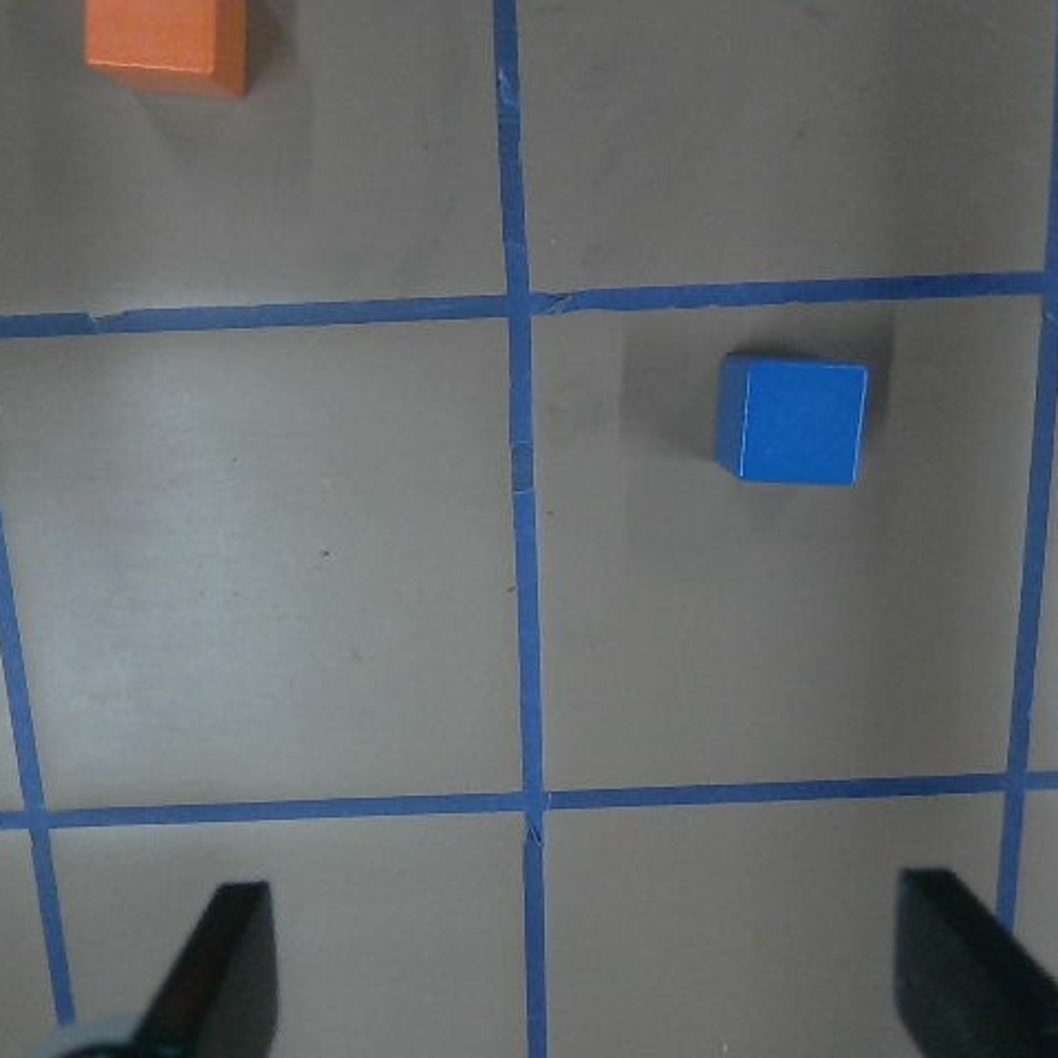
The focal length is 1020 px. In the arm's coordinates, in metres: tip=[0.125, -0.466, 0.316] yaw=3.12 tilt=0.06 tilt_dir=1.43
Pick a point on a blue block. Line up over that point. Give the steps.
Blue block: pixel (790, 413)
Going straight down, the gripper lands at: (535, 549)
Error right in the image ≈ 0.103 m
Error up in the image ≈ 0.063 m
Image right, in the arm's axes = (cos(yaw), sin(yaw)) = (cos(3.12), sin(3.12)) = (-1.000, 0.022)
Image up, in the arm's axes = (-sin(yaw), cos(yaw)) = (-0.022, -1.000)
Move = error right · image right + error up · image up = 0.103 · (-1.000, 0.022) + 0.063 · (-0.022, -1.000) = (-0.104, -0.061) m
Target = tip + move = (0.125, -0.466) + (-0.104, -0.061) = (0.021, -0.527) m
Distance to move = √((-0.104)² + (-0.061)²) = 0.121 m
Lined up before moving (within 0.02 m)? 0.121 ≥ 0.02, so no
